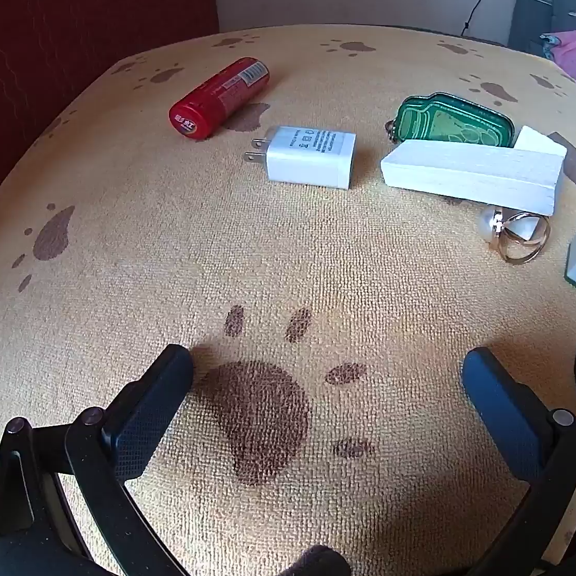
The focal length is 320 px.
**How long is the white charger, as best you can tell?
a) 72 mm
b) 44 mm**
b

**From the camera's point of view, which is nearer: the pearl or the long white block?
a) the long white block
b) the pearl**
a

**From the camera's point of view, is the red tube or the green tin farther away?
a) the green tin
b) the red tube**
b

